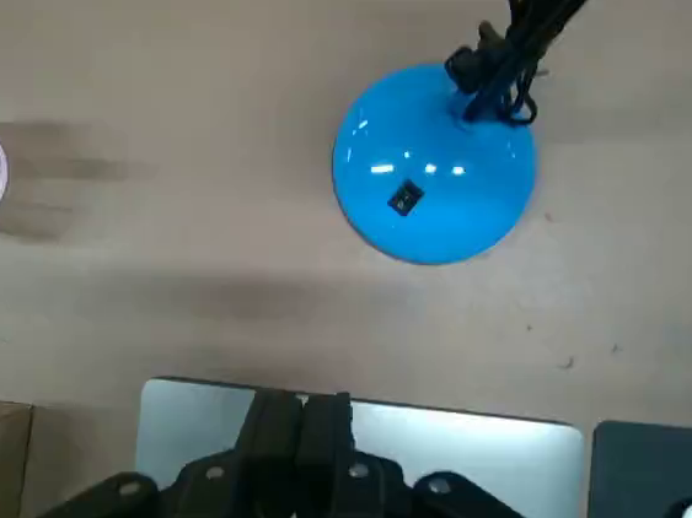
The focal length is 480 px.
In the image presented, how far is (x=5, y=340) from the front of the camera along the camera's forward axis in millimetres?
337

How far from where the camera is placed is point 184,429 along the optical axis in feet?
1.071

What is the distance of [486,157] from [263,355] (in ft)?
0.682

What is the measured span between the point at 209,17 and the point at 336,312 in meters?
0.235

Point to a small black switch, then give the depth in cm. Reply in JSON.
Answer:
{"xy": [402, 199], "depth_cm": 30.4}

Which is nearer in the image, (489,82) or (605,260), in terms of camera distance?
(489,82)

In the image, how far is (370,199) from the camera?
13.05 inches

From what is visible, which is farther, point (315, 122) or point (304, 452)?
point (315, 122)

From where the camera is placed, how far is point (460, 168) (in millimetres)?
334

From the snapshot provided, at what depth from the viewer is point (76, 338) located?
33.7 centimetres

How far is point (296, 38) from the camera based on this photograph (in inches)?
13.67

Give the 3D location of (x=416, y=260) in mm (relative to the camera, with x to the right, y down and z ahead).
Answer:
(48, 1, 329)

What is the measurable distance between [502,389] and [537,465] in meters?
0.056

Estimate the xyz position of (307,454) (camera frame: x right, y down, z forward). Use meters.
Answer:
(-0.009, 0.046, 0.110)

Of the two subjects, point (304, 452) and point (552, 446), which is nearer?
point (304, 452)

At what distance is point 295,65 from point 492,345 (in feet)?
0.803

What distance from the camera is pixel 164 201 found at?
1.120 feet

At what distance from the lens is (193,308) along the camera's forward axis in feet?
1.105
